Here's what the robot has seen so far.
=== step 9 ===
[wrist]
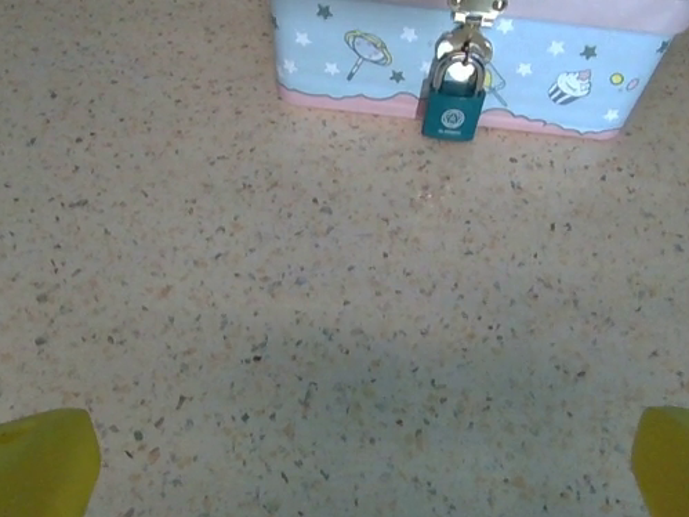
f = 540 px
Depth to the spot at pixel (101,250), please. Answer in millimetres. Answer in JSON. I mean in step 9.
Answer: {"estimate_mm": 210}
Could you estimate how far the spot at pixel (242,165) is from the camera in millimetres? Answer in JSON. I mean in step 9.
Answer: {"estimate_mm": 238}
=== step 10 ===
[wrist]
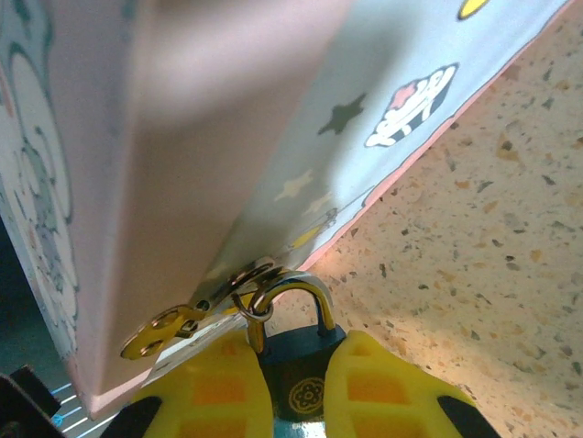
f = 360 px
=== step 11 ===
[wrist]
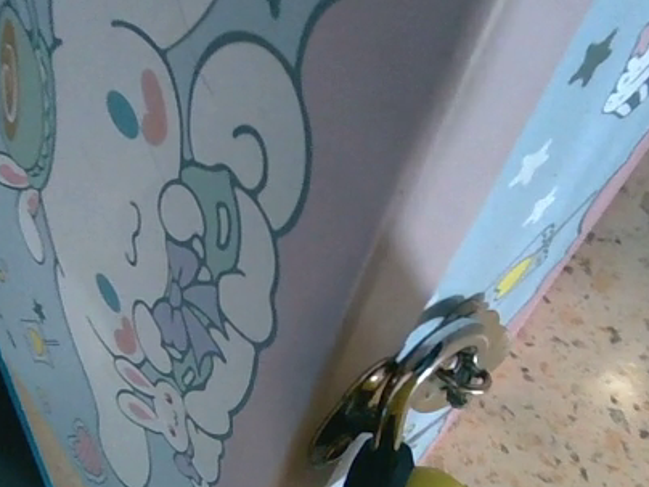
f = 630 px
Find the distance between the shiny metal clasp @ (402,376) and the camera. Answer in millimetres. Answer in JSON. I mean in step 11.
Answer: {"estimate_mm": 90}
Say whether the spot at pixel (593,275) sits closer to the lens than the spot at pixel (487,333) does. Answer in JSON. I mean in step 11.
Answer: {"estimate": false}
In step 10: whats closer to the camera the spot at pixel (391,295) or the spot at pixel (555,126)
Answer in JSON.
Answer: {"estimate": "spot at pixel (555,126)"}
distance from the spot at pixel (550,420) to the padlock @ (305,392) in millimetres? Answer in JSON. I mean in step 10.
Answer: {"estimate_mm": 57}
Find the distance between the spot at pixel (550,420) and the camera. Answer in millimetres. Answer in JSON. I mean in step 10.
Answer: {"estimate_mm": 81}
